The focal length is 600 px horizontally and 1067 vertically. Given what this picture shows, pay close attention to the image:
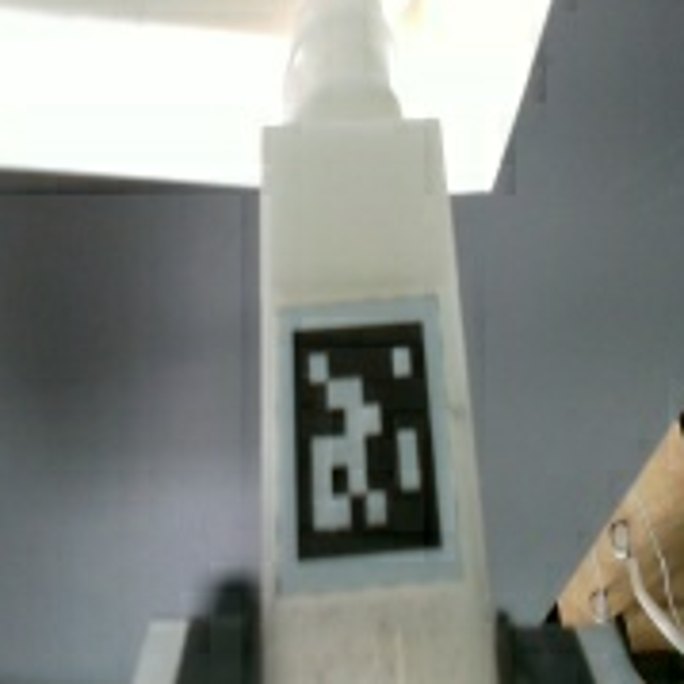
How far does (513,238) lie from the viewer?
0.22 m

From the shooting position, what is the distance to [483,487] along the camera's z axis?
0.31m

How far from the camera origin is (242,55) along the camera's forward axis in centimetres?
13.8

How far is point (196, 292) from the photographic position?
0.724 feet

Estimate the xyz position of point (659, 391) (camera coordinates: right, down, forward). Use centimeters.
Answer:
(14.7, 1.3, 28.2)

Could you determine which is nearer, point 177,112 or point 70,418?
point 177,112

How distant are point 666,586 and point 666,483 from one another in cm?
47.3

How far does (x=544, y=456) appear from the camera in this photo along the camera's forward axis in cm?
30.3

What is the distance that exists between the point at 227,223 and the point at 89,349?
0.07 metres

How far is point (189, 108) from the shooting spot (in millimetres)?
144

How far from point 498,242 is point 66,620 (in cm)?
27.1

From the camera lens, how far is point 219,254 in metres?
0.21

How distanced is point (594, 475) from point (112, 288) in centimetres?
24.1

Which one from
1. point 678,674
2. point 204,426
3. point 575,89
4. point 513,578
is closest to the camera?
point 575,89

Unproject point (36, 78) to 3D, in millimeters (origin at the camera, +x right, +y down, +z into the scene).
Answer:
(-69, -33, 136)

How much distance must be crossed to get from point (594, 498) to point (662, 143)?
0.501ft

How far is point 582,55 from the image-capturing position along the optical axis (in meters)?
0.18

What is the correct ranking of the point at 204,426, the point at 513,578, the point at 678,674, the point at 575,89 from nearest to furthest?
the point at 575,89
the point at 204,426
the point at 513,578
the point at 678,674

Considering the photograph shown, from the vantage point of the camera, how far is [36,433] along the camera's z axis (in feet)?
0.83

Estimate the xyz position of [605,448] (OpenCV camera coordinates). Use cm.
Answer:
(13.2, 3.0, 30.4)

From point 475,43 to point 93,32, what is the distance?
8.6 cm

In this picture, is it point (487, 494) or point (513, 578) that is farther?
point (513, 578)

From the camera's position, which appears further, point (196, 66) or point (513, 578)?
point (513, 578)
